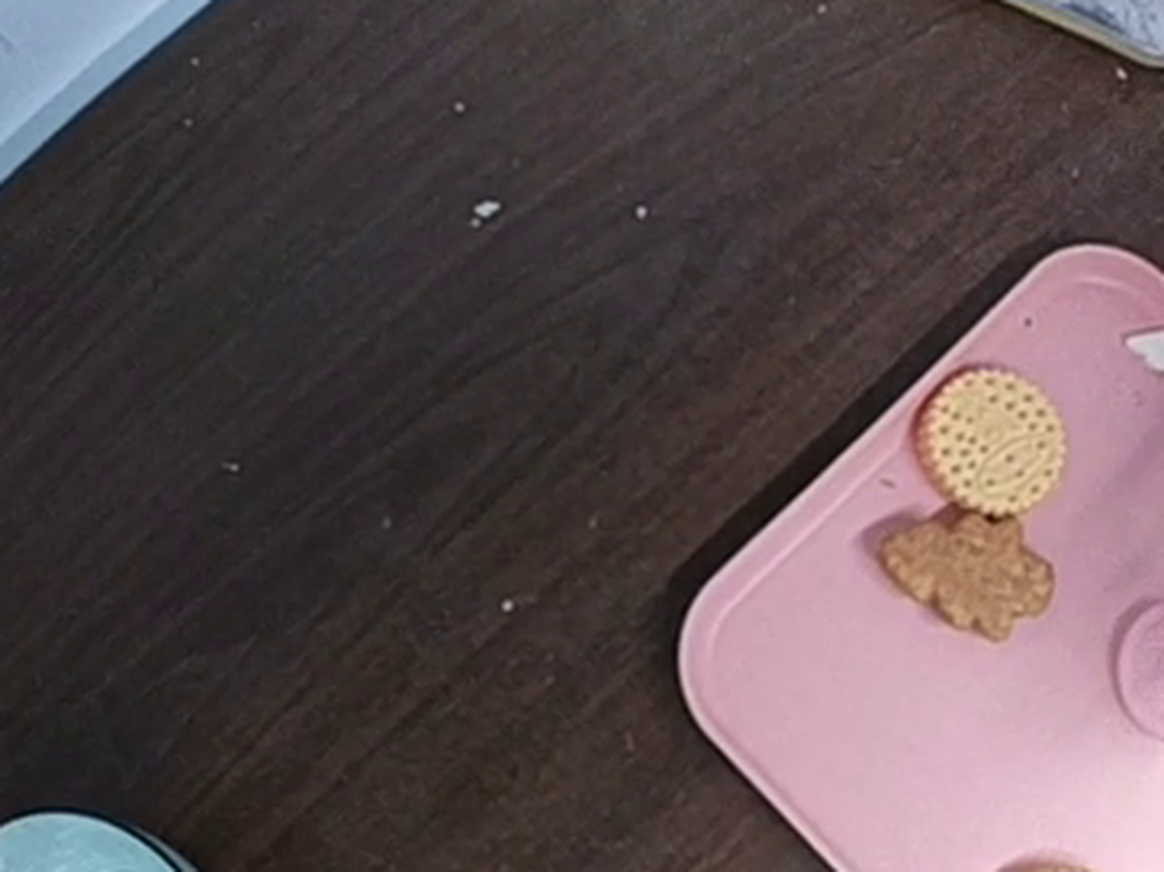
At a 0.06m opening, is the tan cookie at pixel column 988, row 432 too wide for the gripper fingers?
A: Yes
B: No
B: No
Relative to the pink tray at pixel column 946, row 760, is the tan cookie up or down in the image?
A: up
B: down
A: up
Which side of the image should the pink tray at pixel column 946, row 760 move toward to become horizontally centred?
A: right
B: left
B: left
